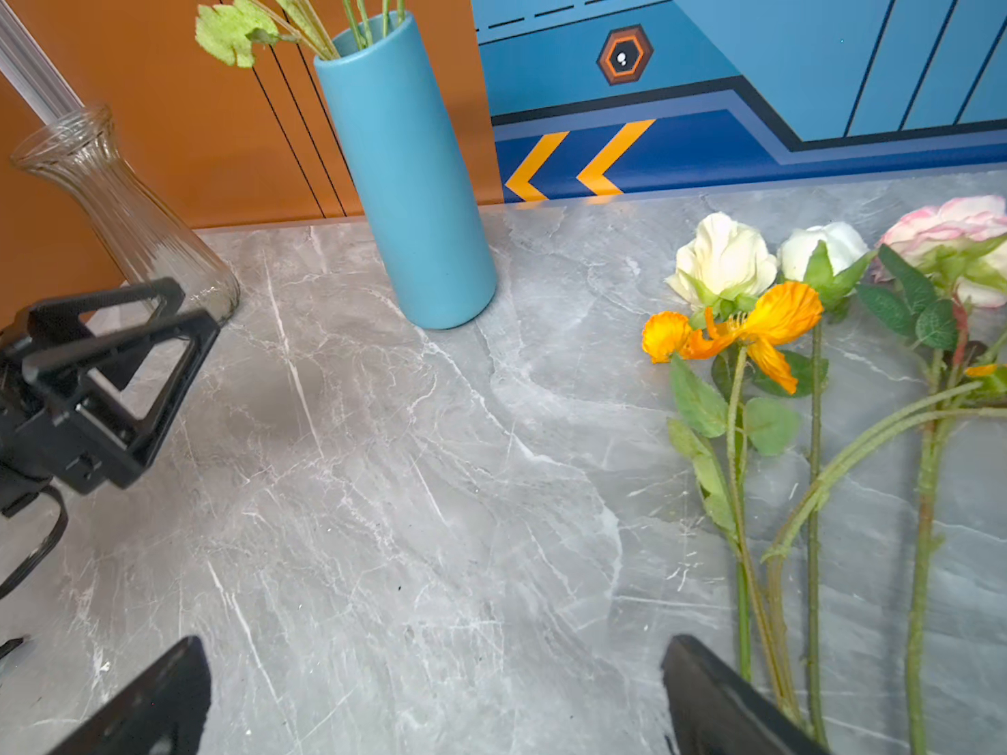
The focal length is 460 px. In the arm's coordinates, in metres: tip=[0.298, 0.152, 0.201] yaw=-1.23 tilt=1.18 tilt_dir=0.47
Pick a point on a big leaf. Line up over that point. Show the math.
Big leaf: at (698, 402)
Where the gripper would land: (540, 745)
Error right in the image: about 0.123 m
Error up in the image: about 0.153 m
Image right, in the arm's axes = (cos(yaw), sin(yaw)) = (cos(-1.23), sin(-1.23)) = (0.334, -0.942)
Image up, in the arm's axes = (-sin(yaw), cos(yaw)) = (0.942, 0.334)
Move = error right * image right + error up * image up = 0.123 * (0.334, -0.942) + 0.153 * (0.942, 0.334) = (0.185, -0.065) m
New position = tip + move = (0.298, 0.152) + (0.185, -0.065) = (0.483, 0.087) m
Distance to move = sqrt(0.185^2 + (-0.065)^2) = 0.196 m
Already lined up (within 0.02 m)? 0.196 >= 0.02, so no
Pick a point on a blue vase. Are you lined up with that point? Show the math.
Blue vase: at (380, 86)
Where the gripper would land: (540, 745)
Error right in the image: about -0.031 m
Error up in the image: about 0.307 m
Image right, in the arm's axes = (cos(yaw), sin(yaw)) = (cos(-1.23), sin(-1.23)) = (0.334, -0.942)
Image up, in the arm's axes = (-sin(yaw), cos(yaw)) = (0.942, 0.334)
Move = error right * image right + error up * image up = -0.031 * (0.334, -0.942) + 0.307 * (0.942, 0.334) = (0.279, 0.132) m
New position = tip + move = (0.298, 0.152) + (0.279, 0.132) = (0.577, 0.284) m
Distance to move = sqrt(0.279^2 + 0.132^2) = 0.309 m
Lined up (within 0.02 m)? 0.309 >= 0.02, so no
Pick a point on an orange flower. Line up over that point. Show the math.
Orange flower: at (980, 373)
Where the gripper would land: (540, 745)
Error right in the image: about 0.273 m
Error up in the image: about 0.151 m
Image right, in the arm's axes = (cos(yaw), sin(yaw)) = (cos(-1.23), sin(-1.23)) = (0.334, -0.942)
Image up, in the arm's axes = (-sin(yaw), cos(yaw)) = (0.942, 0.334)
Move = error right * image right + error up * image up = 0.273 * (0.334, -0.942) + 0.151 * (0.942, 0.334) = (0.233, -0.207) m
New position = tip + move = (0.298, 0.152) + (0.233, -0.207) = (0.531, -0.055) m
Distance to move = sqrt(0.233^2 + (-0.207)^2) = 0.312 m
Already lined up (within 0.02 m)? 0.312 >= 0.02, so no
